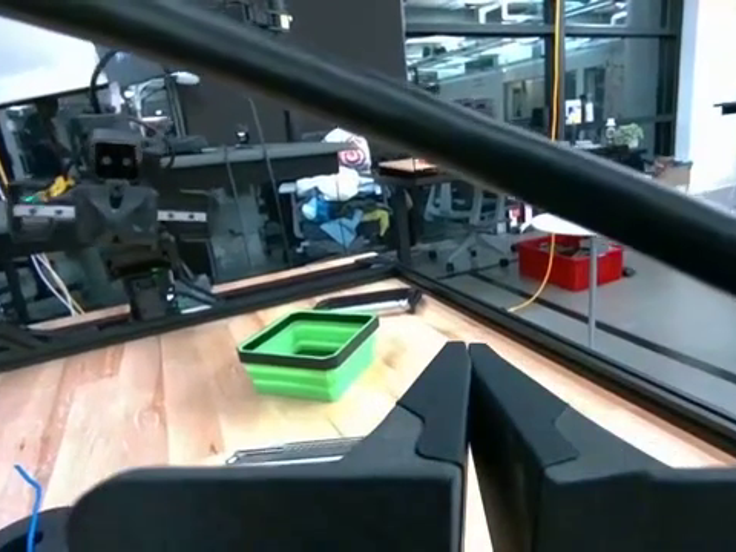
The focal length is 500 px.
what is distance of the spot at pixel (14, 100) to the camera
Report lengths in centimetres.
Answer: 301.4 cm
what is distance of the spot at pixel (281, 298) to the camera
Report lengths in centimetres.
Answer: 78.5 cm
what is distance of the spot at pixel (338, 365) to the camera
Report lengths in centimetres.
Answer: 47.1 cm
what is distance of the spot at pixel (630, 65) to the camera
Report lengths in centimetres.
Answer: 472.0 cm
